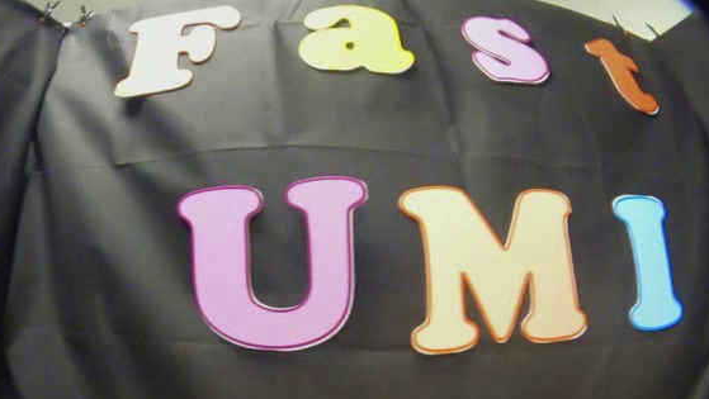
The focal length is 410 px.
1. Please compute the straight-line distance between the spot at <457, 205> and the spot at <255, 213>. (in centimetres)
They're about 34.5 cm apart.
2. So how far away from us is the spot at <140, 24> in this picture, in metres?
About 0.814 m from the camera.
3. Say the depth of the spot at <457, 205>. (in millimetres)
Depth: 684 mm.
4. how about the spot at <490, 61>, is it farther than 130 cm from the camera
No.
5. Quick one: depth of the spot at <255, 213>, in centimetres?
Roughly 67.9 cm from the viewpoint.
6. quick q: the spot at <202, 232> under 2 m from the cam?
Yes.
